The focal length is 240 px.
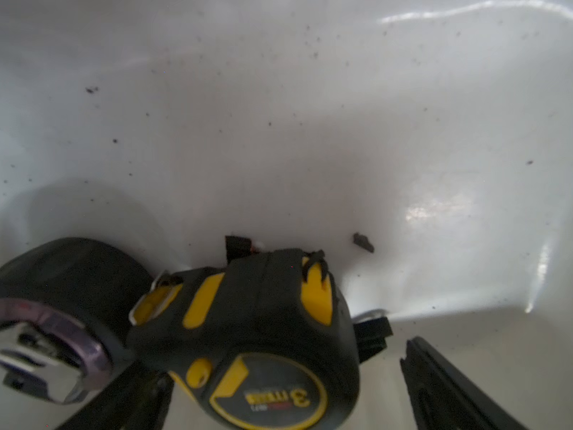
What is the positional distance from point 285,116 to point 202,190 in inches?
1.53

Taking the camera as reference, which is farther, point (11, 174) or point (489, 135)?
point (11, 174)

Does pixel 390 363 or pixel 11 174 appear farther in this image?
pixel 390 363

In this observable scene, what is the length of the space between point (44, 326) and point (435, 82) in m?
0.140

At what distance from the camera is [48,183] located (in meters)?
0.093

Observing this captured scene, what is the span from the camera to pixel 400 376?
0.115 m

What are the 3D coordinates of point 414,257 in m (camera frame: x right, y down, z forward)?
(0.050, 0.015, 0.093)

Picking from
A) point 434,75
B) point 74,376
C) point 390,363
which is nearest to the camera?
point 434,75

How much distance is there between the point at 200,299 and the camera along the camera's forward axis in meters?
0.079

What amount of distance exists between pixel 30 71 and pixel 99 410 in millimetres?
95

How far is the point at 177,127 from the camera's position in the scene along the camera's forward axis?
7.9 cm

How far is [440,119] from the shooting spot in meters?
0.070

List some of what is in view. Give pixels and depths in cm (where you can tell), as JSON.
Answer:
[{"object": "box floor", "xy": [287, 112], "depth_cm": 7.3}, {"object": "black-and-yellow tape measure", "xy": [250, 335]}]

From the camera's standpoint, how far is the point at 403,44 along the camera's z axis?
63 millimetres

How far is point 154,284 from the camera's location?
0.099 m

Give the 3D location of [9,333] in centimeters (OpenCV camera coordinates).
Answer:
(-9.0, 3.6, 8.1)

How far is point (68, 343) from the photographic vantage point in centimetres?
8.3

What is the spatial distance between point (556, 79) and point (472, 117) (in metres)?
0.021
